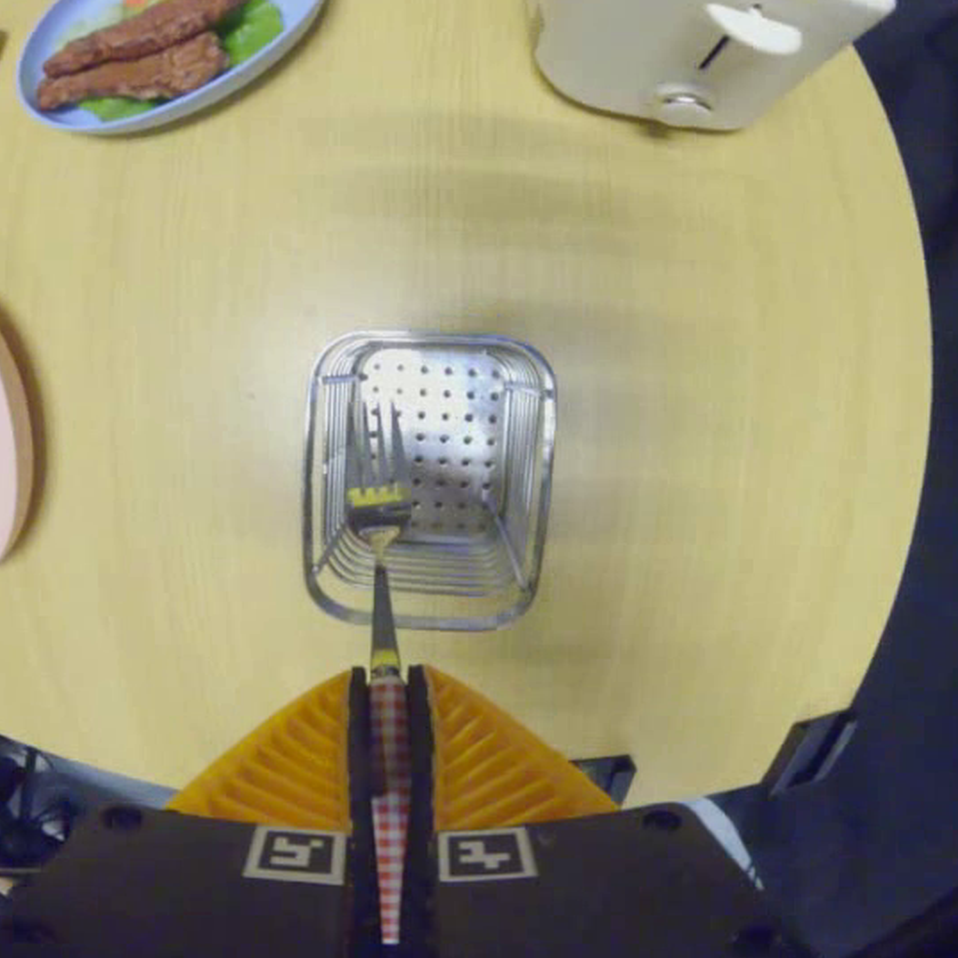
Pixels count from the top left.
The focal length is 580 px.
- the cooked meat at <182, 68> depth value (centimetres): 22.1
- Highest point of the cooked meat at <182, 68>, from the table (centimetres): 4.3
